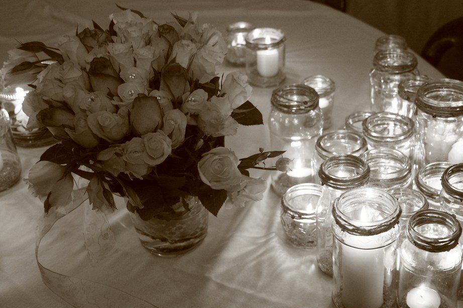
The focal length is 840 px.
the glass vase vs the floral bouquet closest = floral bouquet
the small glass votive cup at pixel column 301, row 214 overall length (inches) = 3
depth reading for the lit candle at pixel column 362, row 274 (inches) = 39
